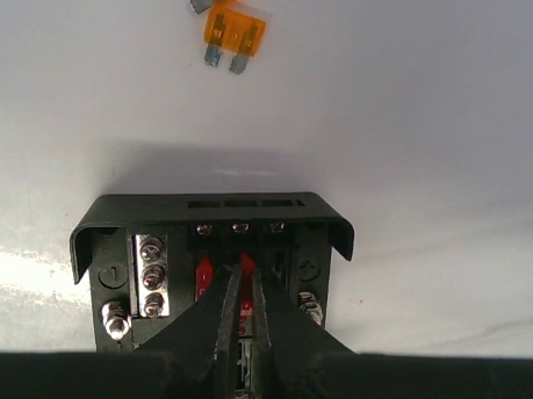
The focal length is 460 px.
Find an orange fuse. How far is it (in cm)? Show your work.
Location: (233, 31)
Endpoints: (204, 31), (257, 49)
Size in the image = √((257 - 204)² + (49 - 31)²) = 56 px
True size ≈ 1.8 cm
Distance = focal length × true size / size in the image = 460 × 1.8 / 56 = 14.8 cm
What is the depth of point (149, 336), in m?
0.158
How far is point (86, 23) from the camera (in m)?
0.144
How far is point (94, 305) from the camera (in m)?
0.157
